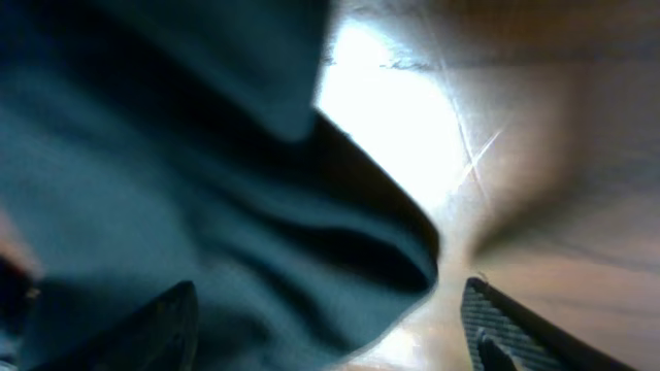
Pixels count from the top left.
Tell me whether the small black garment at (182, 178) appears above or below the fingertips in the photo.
above
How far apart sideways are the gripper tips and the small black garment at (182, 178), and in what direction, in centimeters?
left: 3.4
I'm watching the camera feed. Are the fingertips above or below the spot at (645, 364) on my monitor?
above
